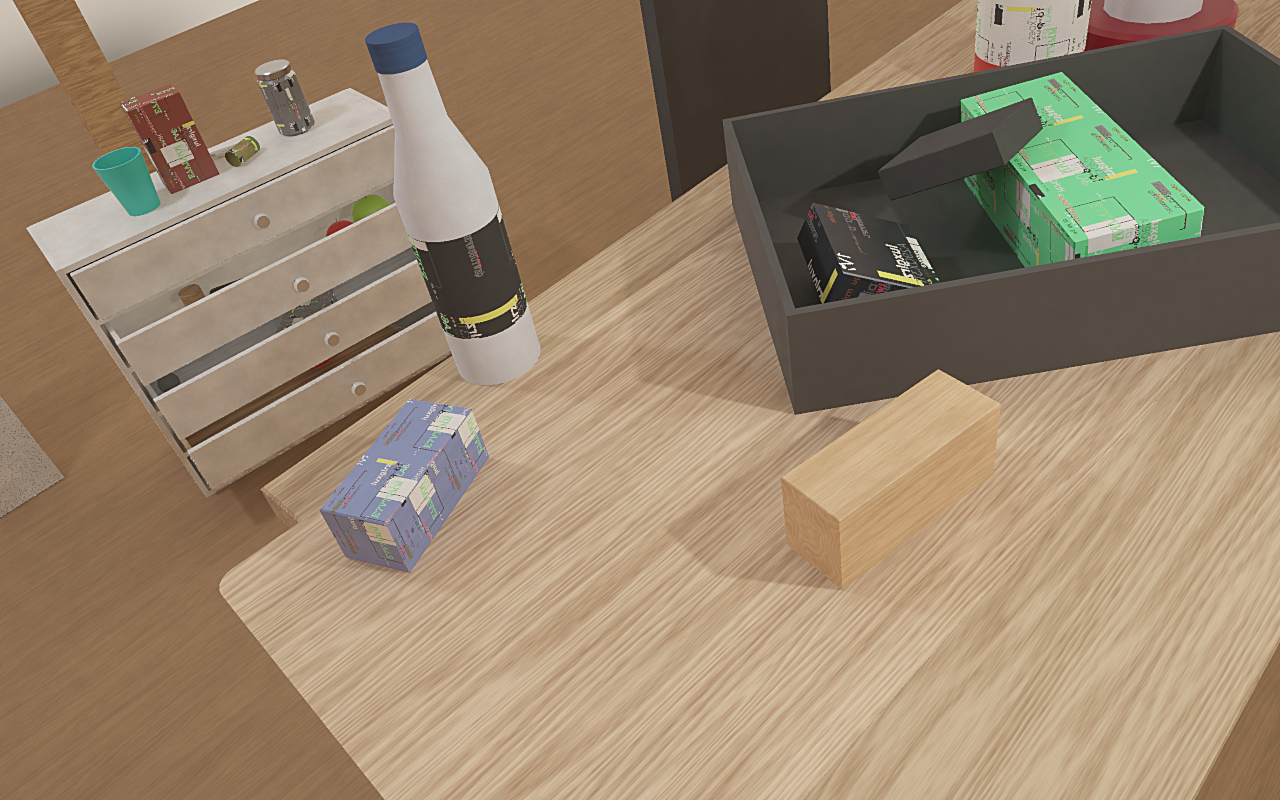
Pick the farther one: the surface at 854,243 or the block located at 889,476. The surface at 854,243.
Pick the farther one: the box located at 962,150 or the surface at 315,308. The surface at 315,308.
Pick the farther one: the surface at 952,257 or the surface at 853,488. The surface at 952,257.
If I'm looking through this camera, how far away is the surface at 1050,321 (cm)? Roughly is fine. Roughly 56 centimetres.
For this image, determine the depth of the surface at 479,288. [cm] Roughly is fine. Roughly 61 centimetres.
